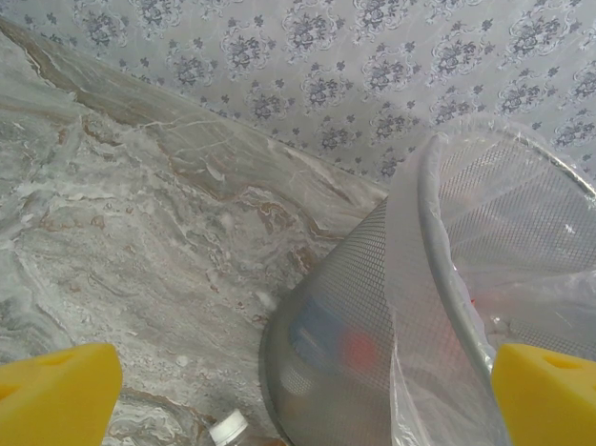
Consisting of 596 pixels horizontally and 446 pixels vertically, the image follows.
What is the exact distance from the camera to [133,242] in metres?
0.395

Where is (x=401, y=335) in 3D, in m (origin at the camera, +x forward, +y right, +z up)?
(0.189, 0.053, -0.057)

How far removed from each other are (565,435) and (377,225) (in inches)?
8.19

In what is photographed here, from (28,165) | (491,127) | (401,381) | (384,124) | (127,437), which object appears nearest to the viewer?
(401,381)

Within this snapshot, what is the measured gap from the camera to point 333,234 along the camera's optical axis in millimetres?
533

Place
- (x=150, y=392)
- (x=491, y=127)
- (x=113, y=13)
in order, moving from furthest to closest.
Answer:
(x=113, y=13), (x=150, y=392), (x=491, y=127)

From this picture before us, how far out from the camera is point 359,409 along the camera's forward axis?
25.7 centimetres

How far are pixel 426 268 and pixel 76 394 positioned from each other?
0.475 feet

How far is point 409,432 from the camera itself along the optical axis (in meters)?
0.192

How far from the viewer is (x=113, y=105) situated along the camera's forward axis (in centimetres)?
46.8

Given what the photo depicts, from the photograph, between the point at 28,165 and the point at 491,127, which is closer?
the point at 491,127

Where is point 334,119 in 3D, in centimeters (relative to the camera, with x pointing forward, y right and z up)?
(55.8, 5.4, 15.4)

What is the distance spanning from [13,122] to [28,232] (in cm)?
13.4

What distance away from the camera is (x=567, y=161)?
0.311m

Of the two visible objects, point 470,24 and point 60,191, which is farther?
point 470,24

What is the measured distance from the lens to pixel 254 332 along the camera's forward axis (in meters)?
0.408

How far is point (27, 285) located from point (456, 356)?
0.354 m

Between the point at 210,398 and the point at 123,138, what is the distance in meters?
0.314

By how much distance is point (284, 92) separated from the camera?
0.529 meters

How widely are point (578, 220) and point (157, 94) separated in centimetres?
50.4

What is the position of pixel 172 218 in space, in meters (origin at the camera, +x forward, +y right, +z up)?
(0.430, -0.144, 0.005)

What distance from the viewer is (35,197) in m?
0.371

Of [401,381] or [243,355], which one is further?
[243,355]
